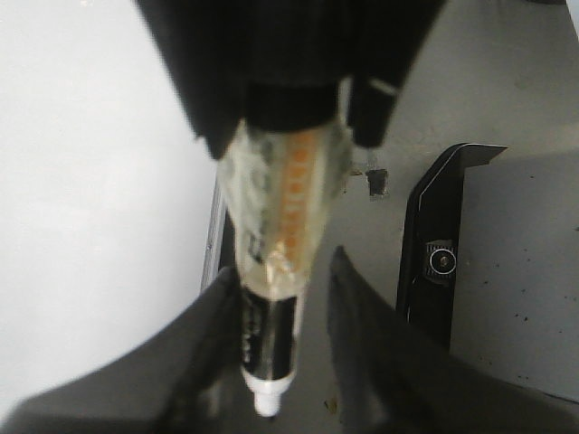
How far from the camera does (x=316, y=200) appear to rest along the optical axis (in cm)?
8.3

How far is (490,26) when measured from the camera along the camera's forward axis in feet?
3.474

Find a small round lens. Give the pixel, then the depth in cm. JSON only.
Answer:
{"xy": [442, 262], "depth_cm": 84.0}

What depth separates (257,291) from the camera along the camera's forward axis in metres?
0.098

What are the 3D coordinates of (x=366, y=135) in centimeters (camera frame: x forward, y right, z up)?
(7.2, 1.2, 1.0)

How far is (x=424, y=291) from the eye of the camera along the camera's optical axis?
88.8 cm

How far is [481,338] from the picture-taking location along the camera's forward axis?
0.700 meters

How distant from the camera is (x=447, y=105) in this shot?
1.043 meters

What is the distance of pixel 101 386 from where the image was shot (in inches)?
2.48

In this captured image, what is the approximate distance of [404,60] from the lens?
61 mm

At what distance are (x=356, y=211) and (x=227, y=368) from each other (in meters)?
0.967

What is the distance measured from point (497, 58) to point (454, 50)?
9.7 centimetres

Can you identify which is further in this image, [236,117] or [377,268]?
[377,268]

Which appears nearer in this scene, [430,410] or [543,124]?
[430,410]

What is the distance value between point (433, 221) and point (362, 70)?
0.886 m

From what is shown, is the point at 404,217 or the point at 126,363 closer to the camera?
the point at 126,363

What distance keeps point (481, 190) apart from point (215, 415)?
76.9 centimetres

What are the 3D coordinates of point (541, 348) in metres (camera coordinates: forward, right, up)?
(0.564, 0.317, -0.191)
